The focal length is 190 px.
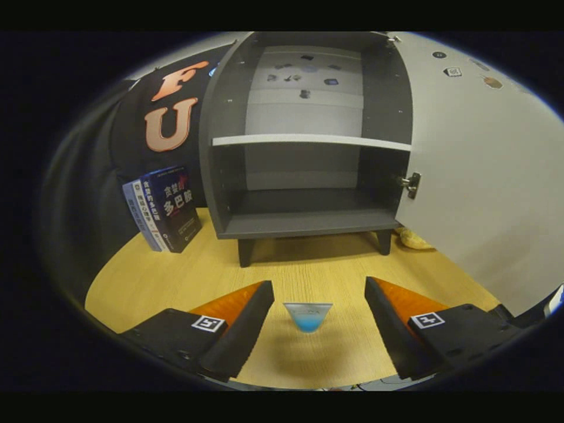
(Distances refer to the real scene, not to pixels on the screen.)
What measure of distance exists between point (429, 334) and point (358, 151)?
2.147 ft

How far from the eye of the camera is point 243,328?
3.28 inches

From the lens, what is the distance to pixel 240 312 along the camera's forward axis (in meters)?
0.099

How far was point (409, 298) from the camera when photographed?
0.088 meters

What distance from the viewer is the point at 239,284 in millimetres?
374

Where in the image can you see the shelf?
[311, 140]

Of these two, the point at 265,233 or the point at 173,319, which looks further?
the point at 265,233

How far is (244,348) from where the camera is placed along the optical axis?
0.250 feet

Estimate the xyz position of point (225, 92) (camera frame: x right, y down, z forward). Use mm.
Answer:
(-129, -272, 306)

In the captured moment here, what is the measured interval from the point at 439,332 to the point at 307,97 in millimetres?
654

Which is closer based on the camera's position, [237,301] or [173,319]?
[173,319]

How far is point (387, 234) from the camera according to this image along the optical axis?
418mm

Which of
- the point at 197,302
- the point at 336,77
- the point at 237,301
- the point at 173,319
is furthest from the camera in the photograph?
the point at 336,77

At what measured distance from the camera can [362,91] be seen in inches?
18.90

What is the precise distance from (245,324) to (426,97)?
45.1 centimetres

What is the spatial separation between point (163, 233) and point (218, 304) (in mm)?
450

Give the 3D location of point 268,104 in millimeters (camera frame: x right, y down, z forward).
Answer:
(-58, -376, 512)

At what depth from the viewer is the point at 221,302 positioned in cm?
11.0

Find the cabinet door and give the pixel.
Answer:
(496, 176)
